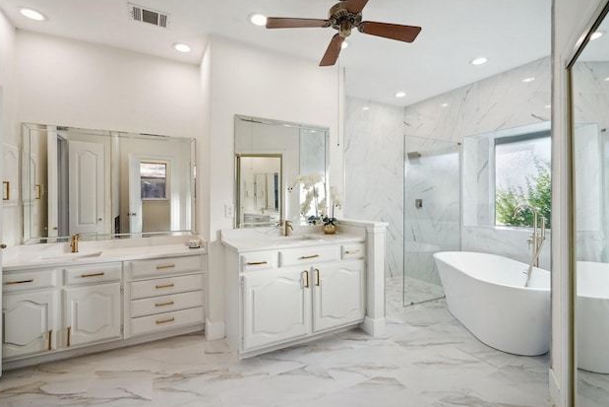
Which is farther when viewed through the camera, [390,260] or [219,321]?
[390,260]

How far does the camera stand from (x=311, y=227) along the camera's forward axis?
10.6ft

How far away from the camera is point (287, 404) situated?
183cm

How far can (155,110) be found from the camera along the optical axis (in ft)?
9.90

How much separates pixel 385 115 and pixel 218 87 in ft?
8.95

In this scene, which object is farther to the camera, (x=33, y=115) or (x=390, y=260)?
(x=390, y=260)

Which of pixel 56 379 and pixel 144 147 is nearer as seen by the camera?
pixel 56 379

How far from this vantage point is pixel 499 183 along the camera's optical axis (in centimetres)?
375

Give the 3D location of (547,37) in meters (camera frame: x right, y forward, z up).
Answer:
(2.19, 2.67, 1.49)

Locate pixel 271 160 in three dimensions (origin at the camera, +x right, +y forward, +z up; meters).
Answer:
(-0.33, 3.01, 0.43)

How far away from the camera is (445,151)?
12.7 feet

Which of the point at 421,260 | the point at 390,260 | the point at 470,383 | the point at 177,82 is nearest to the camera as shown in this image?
the point at 470,383

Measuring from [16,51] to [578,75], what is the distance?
157 inches

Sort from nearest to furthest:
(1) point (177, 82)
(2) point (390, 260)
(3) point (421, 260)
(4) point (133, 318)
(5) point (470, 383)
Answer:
(5) point (470, 383) → (4) point (133, 318) → (1) point (177, 82) → (3) point (421, 260) → (2) point (390, 260)

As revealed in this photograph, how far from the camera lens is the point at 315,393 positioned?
6.35 ft

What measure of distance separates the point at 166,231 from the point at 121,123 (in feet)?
3.64

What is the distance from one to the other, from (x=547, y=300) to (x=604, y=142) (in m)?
1.48

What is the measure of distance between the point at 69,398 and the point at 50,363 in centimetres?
62

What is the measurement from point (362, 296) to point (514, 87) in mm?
2850

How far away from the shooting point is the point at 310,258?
2516mm

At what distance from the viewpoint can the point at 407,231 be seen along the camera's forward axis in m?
3.65

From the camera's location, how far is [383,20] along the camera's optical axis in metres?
2.46

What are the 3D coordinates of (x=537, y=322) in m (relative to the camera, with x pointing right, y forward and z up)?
(1.79, 2.27, -0.92)
